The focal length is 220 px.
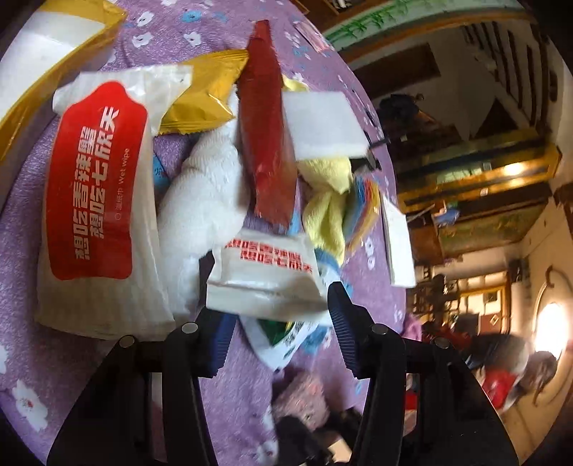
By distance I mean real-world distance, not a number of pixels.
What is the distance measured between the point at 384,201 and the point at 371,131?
0.785 feet

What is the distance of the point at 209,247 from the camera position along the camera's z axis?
0.319 feet

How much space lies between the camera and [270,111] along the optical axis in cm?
11.0

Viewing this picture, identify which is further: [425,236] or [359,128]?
[425,236]

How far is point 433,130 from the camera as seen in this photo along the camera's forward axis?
2716 millimetres

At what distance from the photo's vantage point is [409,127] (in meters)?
2.73

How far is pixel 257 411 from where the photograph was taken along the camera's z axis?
0.12 meters

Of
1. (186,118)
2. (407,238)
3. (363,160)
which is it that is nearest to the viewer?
(186,118)

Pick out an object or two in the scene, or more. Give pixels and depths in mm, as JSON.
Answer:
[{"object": "long red foil pouch", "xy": [269, 136], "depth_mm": 105}, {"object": "white terry towel roll", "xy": [208, 190], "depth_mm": 92}, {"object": "white sponge block", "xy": [322, 122], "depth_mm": 171}, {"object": "red label", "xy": [97, 201], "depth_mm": 58}, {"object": "gold foil packet", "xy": [204, 97], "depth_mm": 90}, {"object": "yellow fluffy cloth", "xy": [328, 204], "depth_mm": 193}]

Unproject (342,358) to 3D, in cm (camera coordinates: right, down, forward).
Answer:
(6.4, 13.6, 21.0)

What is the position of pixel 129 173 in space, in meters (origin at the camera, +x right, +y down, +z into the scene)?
(-0.061, -0.024, 0.069)

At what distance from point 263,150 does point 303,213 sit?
10.9 centimetres

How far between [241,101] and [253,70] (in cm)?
3.2

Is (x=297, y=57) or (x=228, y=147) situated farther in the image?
(x=297, y=57)

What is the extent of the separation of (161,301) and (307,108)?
0.601 feet

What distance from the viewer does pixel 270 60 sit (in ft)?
0.40

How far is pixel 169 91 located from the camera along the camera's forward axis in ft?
0.26

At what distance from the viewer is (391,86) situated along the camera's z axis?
3.43m
